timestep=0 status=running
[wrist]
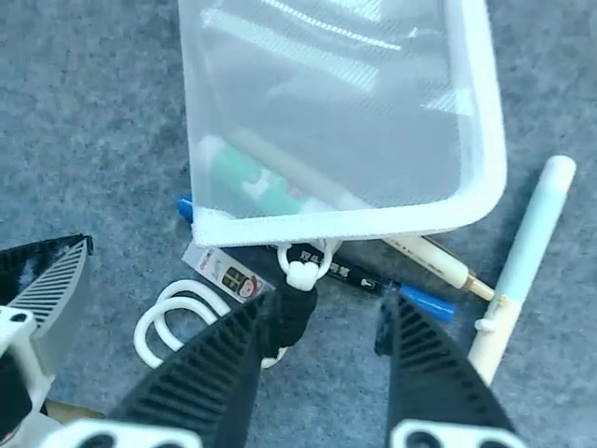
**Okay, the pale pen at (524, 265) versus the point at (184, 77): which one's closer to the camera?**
the pale pen at (524, 265)

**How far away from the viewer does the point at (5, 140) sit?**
24.5 cm

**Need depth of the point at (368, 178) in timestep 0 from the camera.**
19.7 cm

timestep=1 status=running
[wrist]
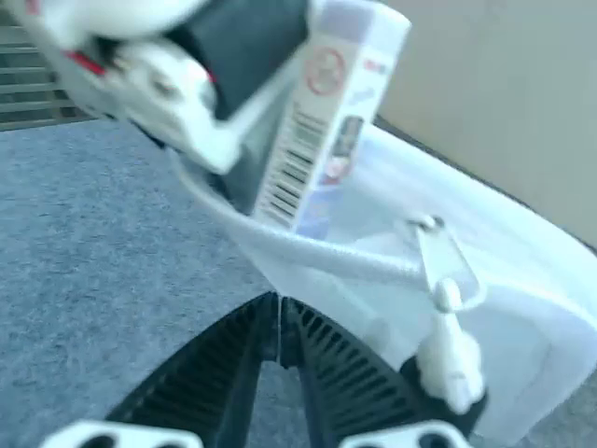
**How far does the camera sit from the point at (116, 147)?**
47.7 cm

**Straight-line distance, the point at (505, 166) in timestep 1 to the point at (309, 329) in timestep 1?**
43.3 cm

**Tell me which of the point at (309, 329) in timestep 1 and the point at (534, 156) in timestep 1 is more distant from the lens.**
the point at (534, 156) in timestep 1

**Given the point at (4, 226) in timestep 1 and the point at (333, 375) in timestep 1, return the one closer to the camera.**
the point at (333, 375) in timestep 1

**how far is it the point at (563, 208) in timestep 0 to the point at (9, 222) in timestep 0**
29.0 cm

